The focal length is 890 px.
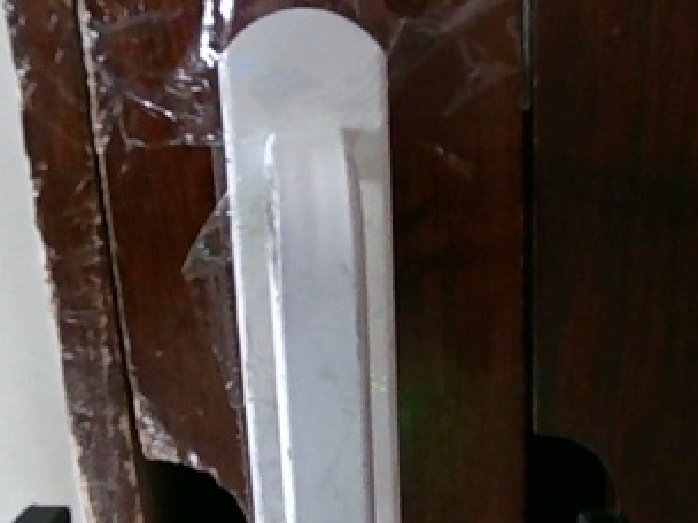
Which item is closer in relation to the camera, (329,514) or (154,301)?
(329,514)

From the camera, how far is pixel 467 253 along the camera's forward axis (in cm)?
17.8

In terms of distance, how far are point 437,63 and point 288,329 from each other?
0.059 metres

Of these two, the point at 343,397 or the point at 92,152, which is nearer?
the point at 343,397

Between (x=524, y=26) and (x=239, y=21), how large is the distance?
0.053 meters

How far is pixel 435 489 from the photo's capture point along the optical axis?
19.6 cm

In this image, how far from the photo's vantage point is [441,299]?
181mm

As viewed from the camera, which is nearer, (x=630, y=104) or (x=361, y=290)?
(x=361, y=290)

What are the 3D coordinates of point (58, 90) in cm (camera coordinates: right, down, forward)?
(-5.3, -3.2, 16.4)

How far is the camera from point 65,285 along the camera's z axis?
17.8cm

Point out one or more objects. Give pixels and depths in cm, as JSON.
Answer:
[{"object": "bar", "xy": [308, 414], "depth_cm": 14.6}]

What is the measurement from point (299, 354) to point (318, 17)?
6.0cm

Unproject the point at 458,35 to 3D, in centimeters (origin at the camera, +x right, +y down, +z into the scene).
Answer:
(2.0, -4.2, 16.2)

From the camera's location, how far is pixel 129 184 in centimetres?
16.8

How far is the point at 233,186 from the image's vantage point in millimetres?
165

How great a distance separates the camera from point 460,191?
17.3cm

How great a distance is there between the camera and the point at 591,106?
0.554 feet

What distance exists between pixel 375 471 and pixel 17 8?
10.4 cm
